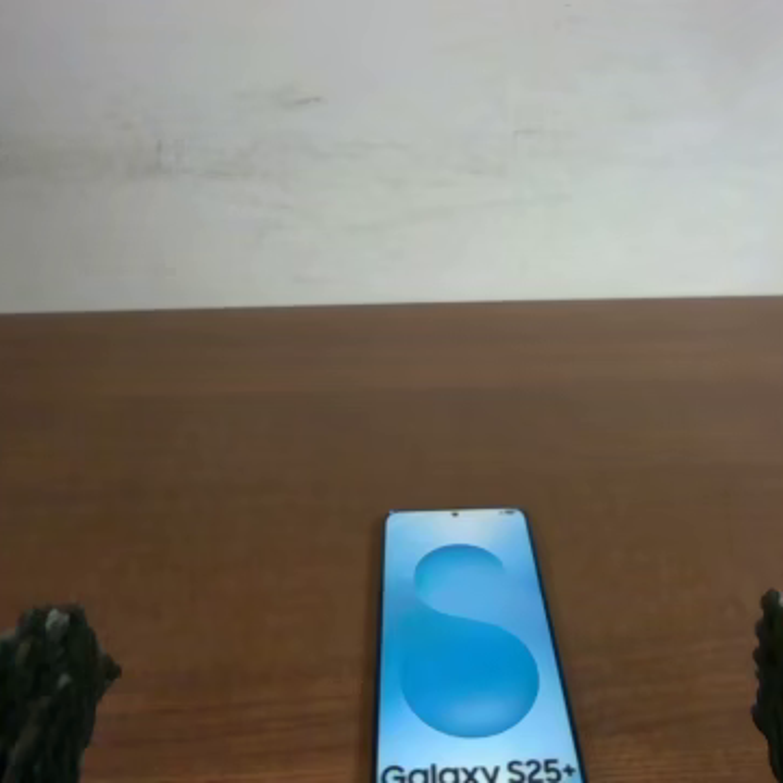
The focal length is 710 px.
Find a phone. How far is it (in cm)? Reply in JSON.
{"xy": [473, 716], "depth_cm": 27.0}
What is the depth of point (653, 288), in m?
0.640
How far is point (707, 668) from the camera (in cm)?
29.6
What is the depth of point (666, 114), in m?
0.564
